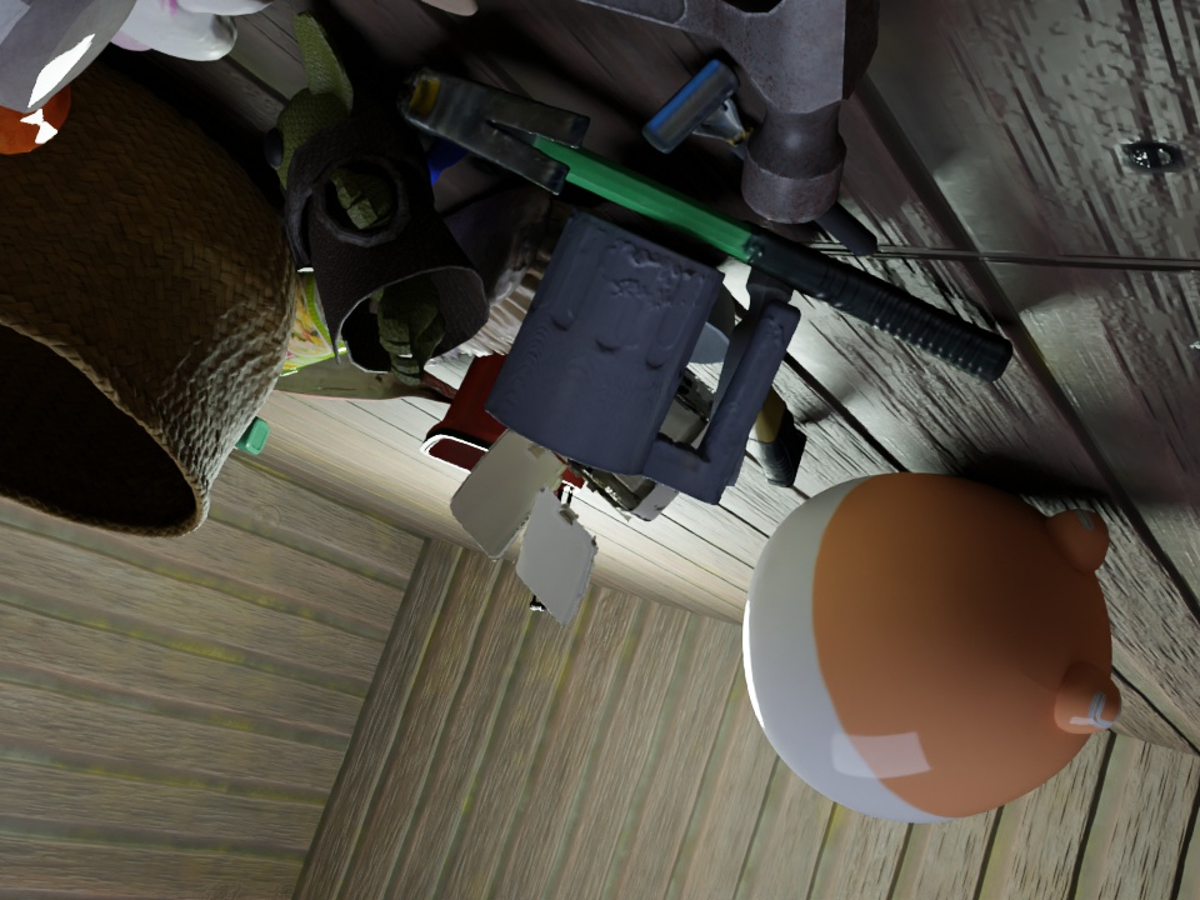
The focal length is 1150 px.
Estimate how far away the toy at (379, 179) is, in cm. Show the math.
Edge pixels: (306, 14), (330, 359)
Real size parallel to the image plane ~ 16.9 cm
Size in pixels = sqrt((330 - 306)**2 + (359 - 14)**2) = 346 px
Distance from the camera = focal length * real size / size in pixels = 1150 * 16.9 / 346 = 56.2 cm
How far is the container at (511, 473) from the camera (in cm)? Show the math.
Edge pixels: (455, 397), (579, 607)
Real size parallel to the image plane ~ 18.9 cm
Size in pixels = sqrt((579 - 455)**2 + (607 - 397)**2) = 244 px
Distance from the camera = focal length * real size / size in pixels = 1150 * 18.9 / 244 = 89.1 cm
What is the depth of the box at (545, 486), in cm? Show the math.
Edge pixels: (702, 384), (532, 609)
Real size parallel to the image plane ~ 18.3 cm
Size in pixels = sqrt((702 - 532)**2 + (609 - 384)**2) = 282 px
Distance from the camera = focal length * real size / size in pixels = 1150 * 18.3 / 282 = 74.6 cm
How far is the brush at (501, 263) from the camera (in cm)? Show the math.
Edge pixels: (388, 365), (562, 200)
Real size parallel to the image plane ~ 14.4 cm
Size in pixels = sqrt((562 - 388)**2 + (365 - 200)**2) = 240 px
Distance from the camera = focal length * real size / size in pixels = 1150 * 14.4 / 240 = 69.0 cm
